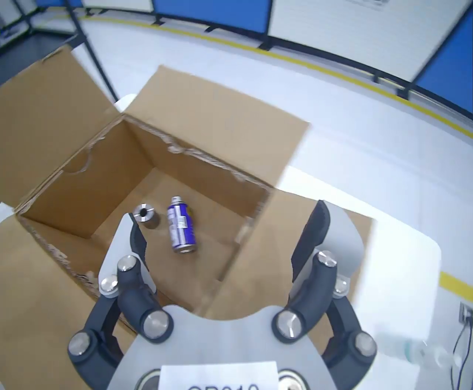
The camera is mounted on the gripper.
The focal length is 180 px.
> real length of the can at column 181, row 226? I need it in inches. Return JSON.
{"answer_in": 4.5}
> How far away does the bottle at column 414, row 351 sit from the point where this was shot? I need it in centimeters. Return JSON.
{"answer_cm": 23.2}
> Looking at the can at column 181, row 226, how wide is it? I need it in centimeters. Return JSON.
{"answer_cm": 4.4}
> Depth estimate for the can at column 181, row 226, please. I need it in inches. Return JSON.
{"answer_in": 13.5}
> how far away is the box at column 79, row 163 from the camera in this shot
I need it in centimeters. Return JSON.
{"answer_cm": 29.0}
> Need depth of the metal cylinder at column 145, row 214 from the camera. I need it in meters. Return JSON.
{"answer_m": 0.362}
